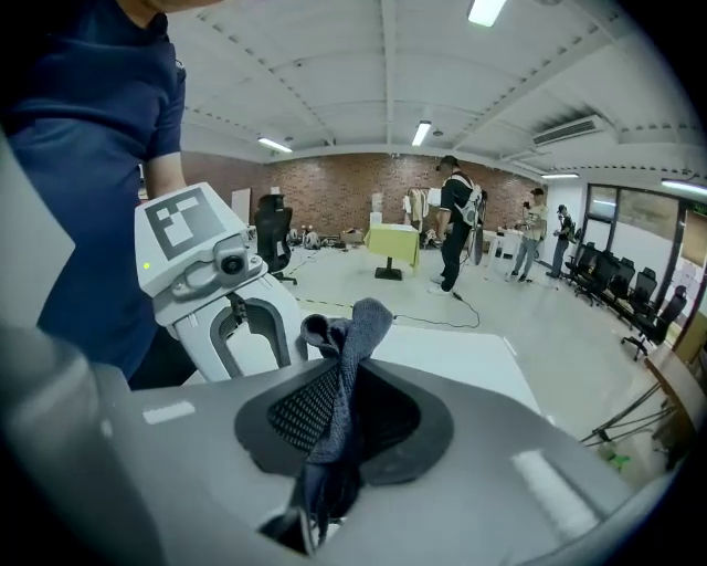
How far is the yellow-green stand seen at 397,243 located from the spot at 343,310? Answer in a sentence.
distance from the yellow-green stand seen at 397,243 to the spot at 343,310 is roughly 1.04 m
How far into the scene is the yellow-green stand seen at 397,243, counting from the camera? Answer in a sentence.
The range from the camera to the yellow-green stand seen at 397,243 is 2.01 m.
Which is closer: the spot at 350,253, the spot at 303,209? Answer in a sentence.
Comparing the spot at 350,253 with the spot at 303,209, the nearer to the camera is the spot at 350,253.
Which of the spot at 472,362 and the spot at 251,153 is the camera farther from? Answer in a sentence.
Of the two, the spot at 472,362 and the spot at 251,153, the farther is the spot at 251,153.
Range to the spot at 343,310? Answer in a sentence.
Along the camera's viewing axis, the spot at 343,310 is 1.76 m out.
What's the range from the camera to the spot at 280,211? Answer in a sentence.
The spot at 280,211 is at a depth of 1.61 m.
